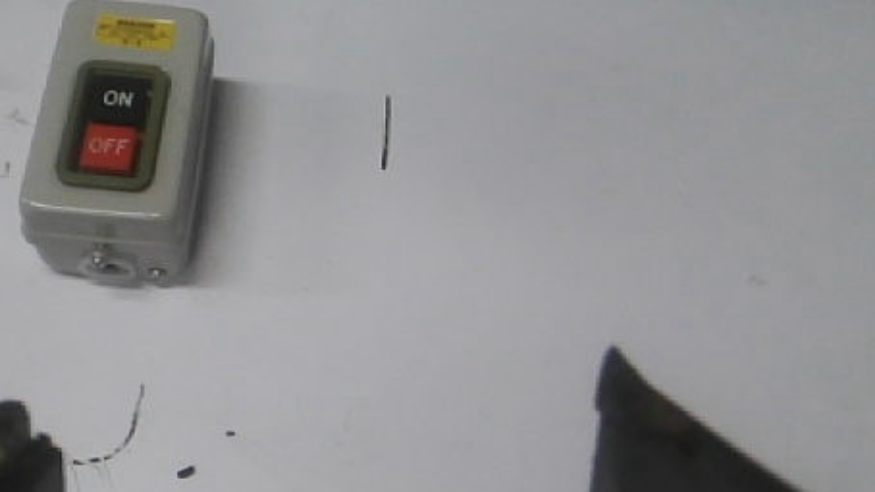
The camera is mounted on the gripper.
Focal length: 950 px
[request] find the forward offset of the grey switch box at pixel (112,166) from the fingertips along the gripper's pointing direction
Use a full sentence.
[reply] The fingertips would come level with the grey switch box after a forward move of 21.1 cm.
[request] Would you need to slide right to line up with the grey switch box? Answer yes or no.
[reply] No.
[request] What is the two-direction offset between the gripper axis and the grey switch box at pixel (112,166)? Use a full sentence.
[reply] The sideways and vertical offset from the gripper's axis to the grey switch box at pixel (112,166) is 7.0 cm left and 3.2 cm down.
